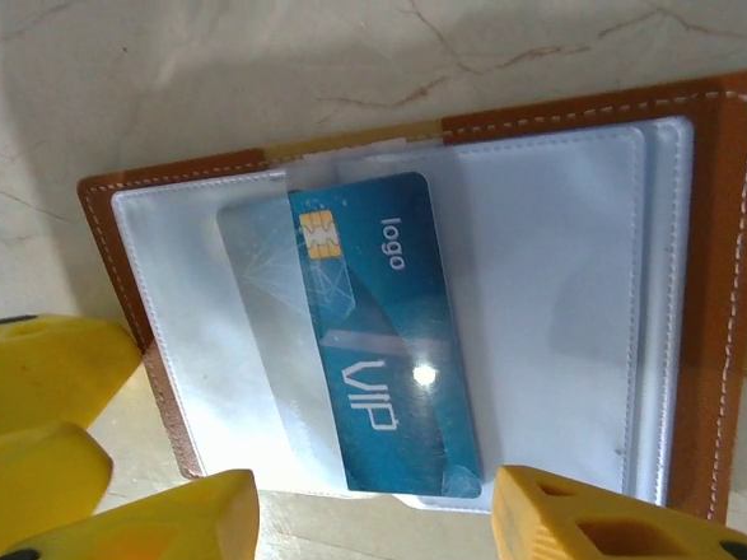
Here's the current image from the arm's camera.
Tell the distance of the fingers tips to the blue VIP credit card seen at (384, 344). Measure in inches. 1.6 inches
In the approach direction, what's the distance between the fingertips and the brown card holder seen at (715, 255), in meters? 0.026 meters
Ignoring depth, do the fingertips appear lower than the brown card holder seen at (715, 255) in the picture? yes
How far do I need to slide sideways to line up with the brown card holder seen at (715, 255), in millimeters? right by 68 millimeters
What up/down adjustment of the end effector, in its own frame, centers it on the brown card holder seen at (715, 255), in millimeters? up by 38 millimeters
